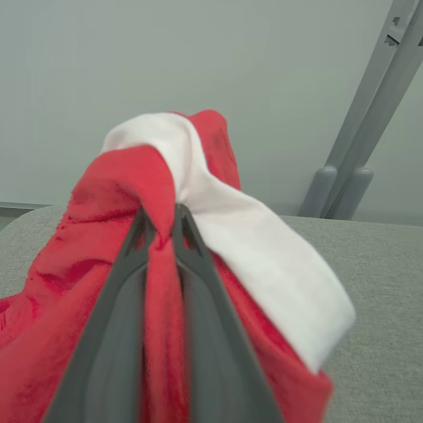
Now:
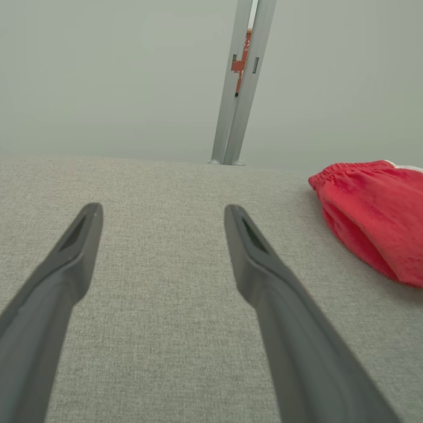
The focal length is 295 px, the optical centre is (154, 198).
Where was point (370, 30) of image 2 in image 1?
out of view
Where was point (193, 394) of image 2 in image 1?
out of view
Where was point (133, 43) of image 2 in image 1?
[230, 7]
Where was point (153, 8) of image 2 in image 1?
out of view
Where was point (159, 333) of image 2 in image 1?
out of view
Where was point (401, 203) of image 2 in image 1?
out of view
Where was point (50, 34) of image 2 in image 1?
[105, 2]
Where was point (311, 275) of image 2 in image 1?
out of view
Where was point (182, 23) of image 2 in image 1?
out of view
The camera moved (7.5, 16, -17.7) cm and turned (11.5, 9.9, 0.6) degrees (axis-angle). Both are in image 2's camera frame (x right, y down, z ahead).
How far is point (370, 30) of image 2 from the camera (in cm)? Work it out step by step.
Match in image 1: out of view, so can't triangulate
Depth ≈ 63.9 cm
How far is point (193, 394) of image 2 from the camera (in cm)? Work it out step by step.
Match in image 1: out of view, so can't triangulate
Depth ≈ 18.1 cm
